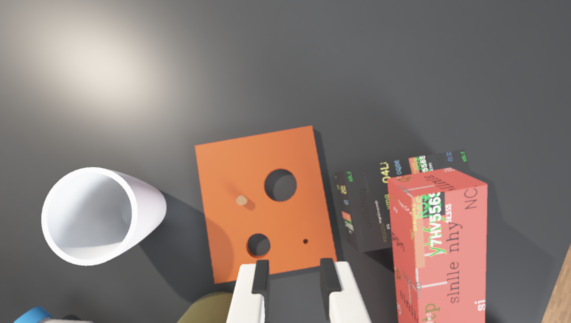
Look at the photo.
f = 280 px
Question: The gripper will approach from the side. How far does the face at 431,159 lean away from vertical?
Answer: about 90 degrees

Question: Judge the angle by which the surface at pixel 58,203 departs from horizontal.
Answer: about 87 degrees

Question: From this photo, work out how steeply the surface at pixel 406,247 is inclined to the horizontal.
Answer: about 90 degrees

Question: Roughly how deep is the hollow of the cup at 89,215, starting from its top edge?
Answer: about 7.4 cm

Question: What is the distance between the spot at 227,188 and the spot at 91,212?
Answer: about 12.1 cm

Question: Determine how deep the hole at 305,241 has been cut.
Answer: about 0.8 cm

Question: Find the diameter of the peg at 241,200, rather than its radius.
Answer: about 0.9 cm

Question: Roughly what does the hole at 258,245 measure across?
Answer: about 2.4 cm

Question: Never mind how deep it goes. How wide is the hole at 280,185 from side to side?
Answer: about 3.4 cm

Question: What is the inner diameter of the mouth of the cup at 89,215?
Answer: about 6.5 cm

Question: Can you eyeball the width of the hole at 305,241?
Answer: about 0.5 cm

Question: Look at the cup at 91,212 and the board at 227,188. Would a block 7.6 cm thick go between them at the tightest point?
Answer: no

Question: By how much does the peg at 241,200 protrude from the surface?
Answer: about 0.9 cm

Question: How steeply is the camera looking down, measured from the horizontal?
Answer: about 85 degrees

